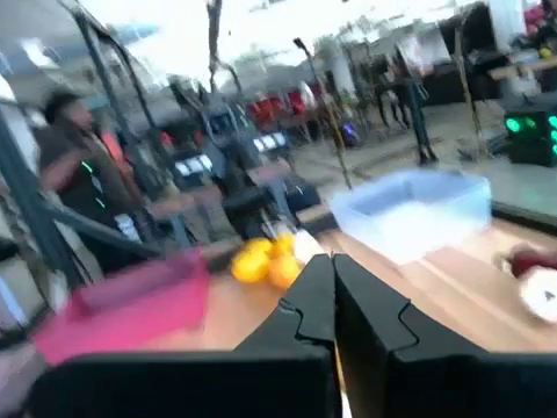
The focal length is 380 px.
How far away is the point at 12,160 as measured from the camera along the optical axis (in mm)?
644

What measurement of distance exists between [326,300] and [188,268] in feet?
2.330

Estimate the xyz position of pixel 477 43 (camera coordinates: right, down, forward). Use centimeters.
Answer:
(213.3, -177.2, 391.9)

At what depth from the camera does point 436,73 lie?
13.927ft

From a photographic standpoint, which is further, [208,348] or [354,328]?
[208,348]

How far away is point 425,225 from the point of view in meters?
0.534

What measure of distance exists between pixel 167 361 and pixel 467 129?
5.206m

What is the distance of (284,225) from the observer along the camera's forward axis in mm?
778

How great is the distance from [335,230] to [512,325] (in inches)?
16.30

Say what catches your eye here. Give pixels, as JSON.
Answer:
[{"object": "person", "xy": [71, 151]}]

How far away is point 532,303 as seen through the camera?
1.086 feet

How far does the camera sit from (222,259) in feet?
2.518

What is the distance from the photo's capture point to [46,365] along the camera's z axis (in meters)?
0.571

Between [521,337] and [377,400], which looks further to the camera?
[521,337]

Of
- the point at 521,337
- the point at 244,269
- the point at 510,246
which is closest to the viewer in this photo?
the point at 521,337

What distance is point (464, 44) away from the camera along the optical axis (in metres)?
3.988

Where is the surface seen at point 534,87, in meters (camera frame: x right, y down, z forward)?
(2.474, -1.173, 3.511)

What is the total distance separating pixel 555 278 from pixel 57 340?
0.629 metres
